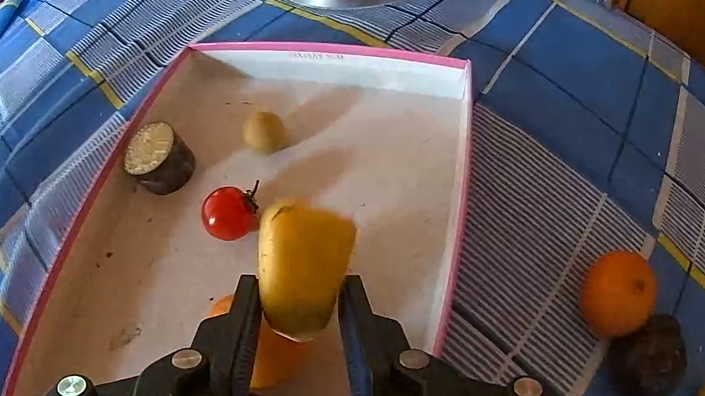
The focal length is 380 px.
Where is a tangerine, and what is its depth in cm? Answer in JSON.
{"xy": [620, 281], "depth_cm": 11.6}
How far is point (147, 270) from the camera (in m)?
0.194
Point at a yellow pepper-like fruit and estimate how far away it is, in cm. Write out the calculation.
Position in the image: (305, 245)
Opposite edges: (280, 333), (313, 207)
Size in the image = sqrt((313 - 280)^2 + (333 - 207)^2) = 130 px
Real size ≈ 3.8 cm
Distance = focal length * real size / size in the image = 380 * 3.8 / 130 = 11.1 cm
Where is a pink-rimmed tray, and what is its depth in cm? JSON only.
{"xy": [378, 124], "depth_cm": 21.0}
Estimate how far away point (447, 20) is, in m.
0.254
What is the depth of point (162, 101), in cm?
23.7
